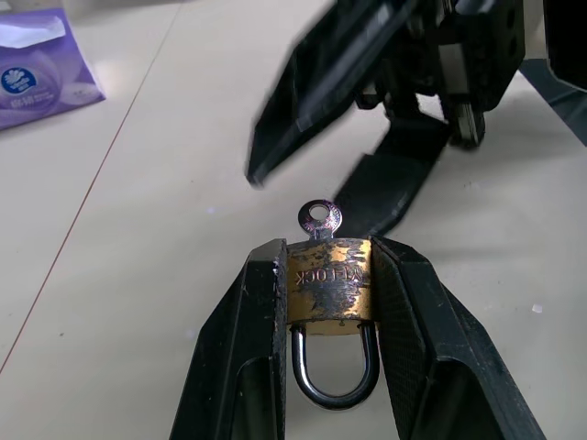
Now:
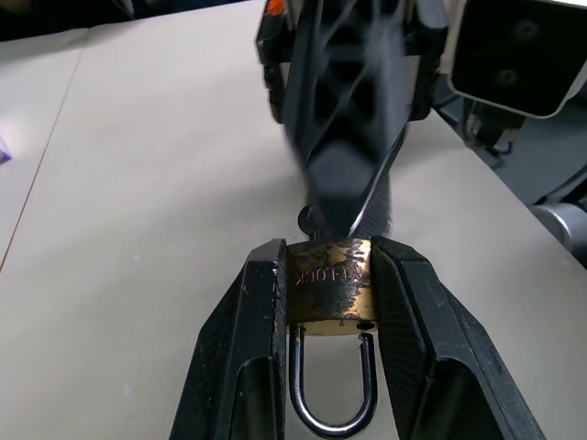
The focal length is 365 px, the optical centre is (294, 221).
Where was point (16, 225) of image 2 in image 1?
[102, 161]
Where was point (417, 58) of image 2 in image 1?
on the gripper
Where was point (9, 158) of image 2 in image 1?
[103, 98]
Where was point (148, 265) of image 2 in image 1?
[220, 220]
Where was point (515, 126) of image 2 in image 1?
out of view
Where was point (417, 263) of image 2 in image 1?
on the gripper
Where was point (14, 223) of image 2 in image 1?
[100, 159]
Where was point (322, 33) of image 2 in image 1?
moved
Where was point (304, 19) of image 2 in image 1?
moved
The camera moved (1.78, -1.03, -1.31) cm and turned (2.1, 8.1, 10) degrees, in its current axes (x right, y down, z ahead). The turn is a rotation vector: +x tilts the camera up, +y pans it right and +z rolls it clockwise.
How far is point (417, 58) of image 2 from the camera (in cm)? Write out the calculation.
Match in image 1: it moves with the camera, so can't triangulate
Estimated depth ≈ 10.7 cm
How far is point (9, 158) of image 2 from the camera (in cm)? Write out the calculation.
Match in image 1: (103, 98)
Lens distortion: small
Without the rotation = (103, 98) rotated by (-2.1, -8.1, -10) degrees = (15, 144)
Disparity in y = 144 - 158 = -14 px
Pixels from centre = 144 - 221 = -77 px
Depth = (focal length * move down - pixels from centre * move ahead) / disparity = (365 * (-1.03) - (-77) * (-1.31)) / (-14) = (-375.95 - 100.87) / (-14) = -476.82 / (-14) = 34.1 cm
